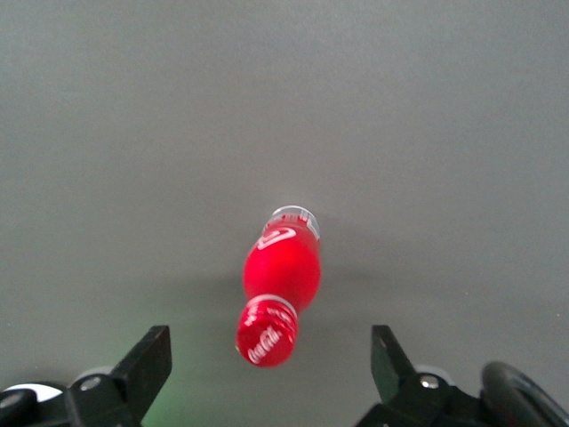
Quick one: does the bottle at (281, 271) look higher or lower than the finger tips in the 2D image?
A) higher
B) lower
A
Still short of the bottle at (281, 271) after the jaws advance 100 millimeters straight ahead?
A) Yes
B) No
B
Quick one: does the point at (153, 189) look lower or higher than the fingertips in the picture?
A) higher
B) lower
A
